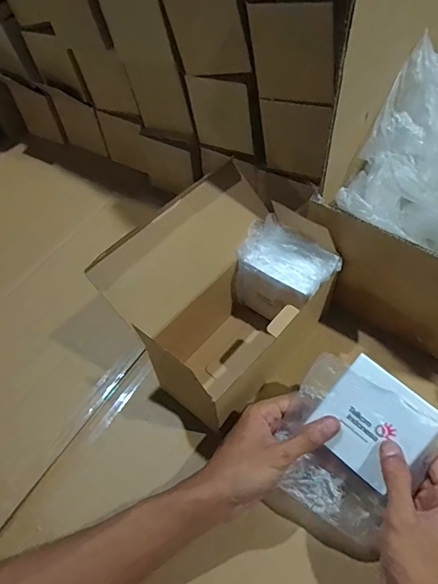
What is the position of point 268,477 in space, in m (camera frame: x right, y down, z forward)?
(0.042, 0.155, 0.356)

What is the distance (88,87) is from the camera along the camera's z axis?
0.618 metres

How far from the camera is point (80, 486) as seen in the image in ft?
1.418

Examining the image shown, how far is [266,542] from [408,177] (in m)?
0.381

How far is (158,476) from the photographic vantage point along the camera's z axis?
1.430 feet

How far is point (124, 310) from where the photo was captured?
426 mm

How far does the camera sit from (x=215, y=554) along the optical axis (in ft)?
1.272

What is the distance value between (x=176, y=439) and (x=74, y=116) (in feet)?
1.712

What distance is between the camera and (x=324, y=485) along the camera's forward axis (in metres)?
0.376

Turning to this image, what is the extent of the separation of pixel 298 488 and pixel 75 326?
1.058 ft

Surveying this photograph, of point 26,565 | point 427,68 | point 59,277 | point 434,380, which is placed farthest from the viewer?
point 59,277

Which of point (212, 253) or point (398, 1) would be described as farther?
point (212, 253)

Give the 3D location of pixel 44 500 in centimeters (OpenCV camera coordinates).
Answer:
(-17.5, 20.9, 42.4)

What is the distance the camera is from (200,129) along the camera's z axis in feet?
1.855

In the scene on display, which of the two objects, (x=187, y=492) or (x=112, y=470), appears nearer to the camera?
(x=187, y=492)

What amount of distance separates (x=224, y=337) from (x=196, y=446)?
136 mm

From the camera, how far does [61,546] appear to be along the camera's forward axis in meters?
0.348

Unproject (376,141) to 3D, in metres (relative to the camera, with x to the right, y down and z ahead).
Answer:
(0.160, -0.153, 0.429)

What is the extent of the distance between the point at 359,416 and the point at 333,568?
13.7 cm

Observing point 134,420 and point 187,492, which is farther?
point 134,420

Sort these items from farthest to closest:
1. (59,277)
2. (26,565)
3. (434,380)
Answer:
(59,277) > (434,380) > (26,565)

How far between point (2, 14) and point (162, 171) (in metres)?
0.314

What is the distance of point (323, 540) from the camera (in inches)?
14.88
